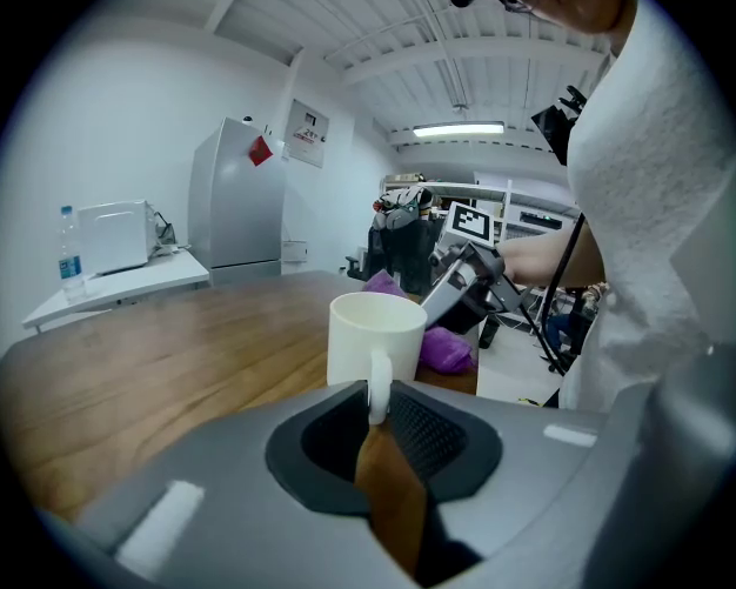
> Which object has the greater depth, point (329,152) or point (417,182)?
Point (417,182).
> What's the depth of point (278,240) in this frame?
121 centimeters.
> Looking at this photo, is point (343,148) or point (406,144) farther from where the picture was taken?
Point (406,144).
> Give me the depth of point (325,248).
211 centimeters.
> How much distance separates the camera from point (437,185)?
240 centimeters.
